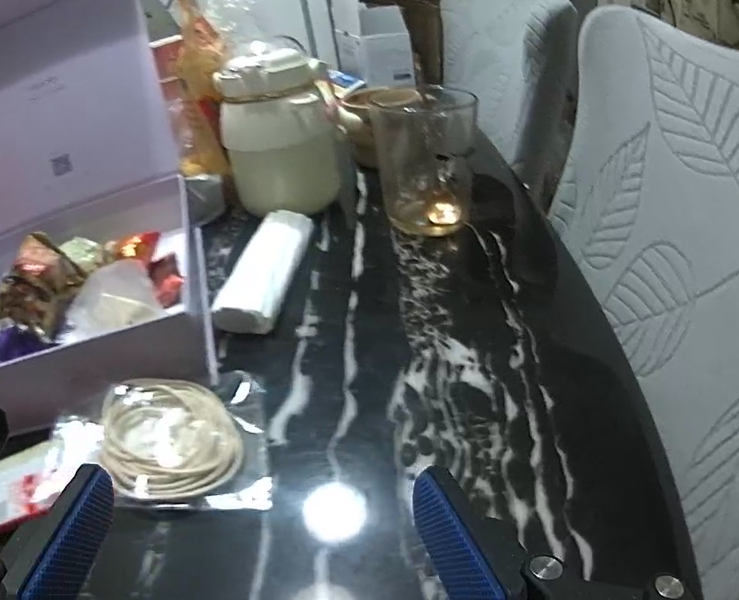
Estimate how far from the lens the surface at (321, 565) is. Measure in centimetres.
about 18.2 centimetres

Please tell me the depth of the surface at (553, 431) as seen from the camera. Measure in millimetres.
about 234 millimetres

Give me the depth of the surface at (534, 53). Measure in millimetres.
about 448 millimetres

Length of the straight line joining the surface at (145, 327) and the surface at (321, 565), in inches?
about 6.0 inches

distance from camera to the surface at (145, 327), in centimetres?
about 23.0 centimetres

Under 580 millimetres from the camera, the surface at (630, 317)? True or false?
true

